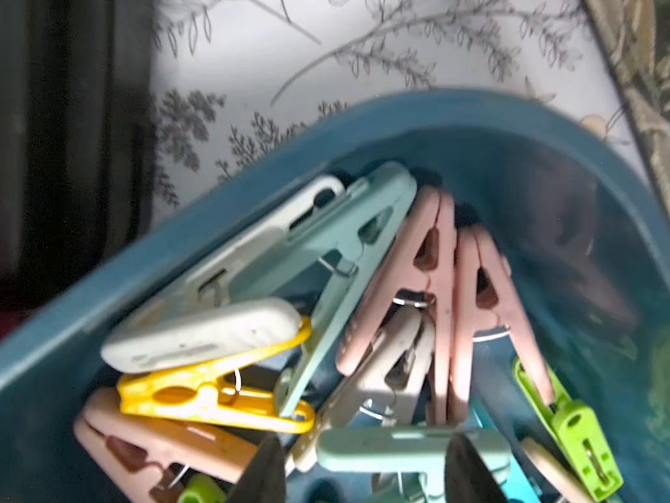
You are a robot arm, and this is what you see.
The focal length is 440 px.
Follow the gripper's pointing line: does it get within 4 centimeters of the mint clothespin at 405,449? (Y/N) Y
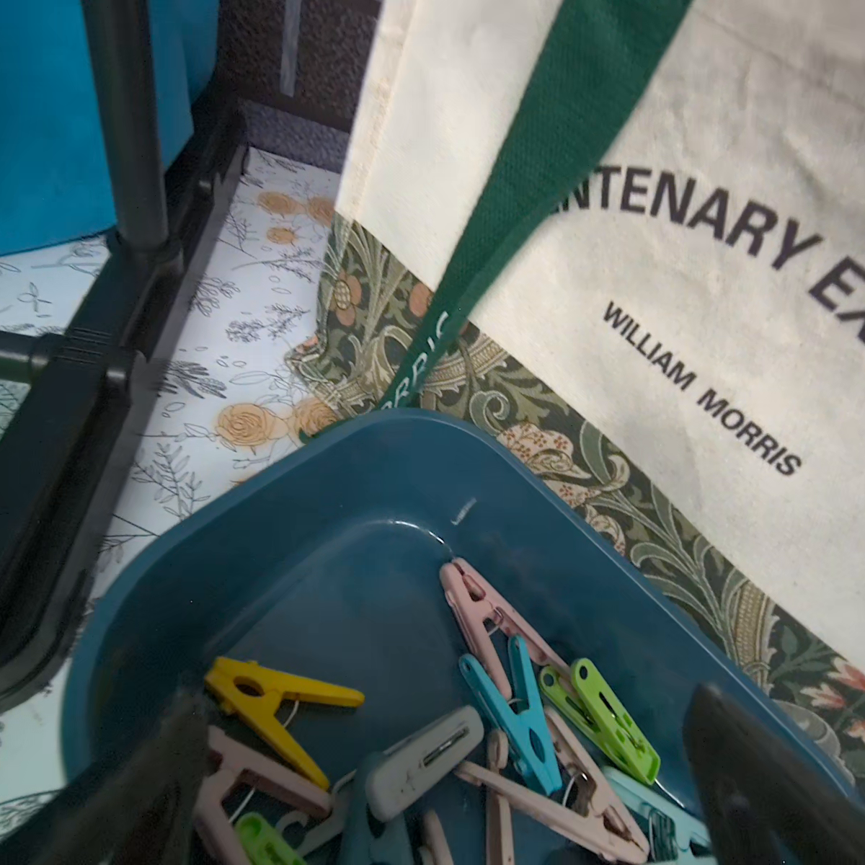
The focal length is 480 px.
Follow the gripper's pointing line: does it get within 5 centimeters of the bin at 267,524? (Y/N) N
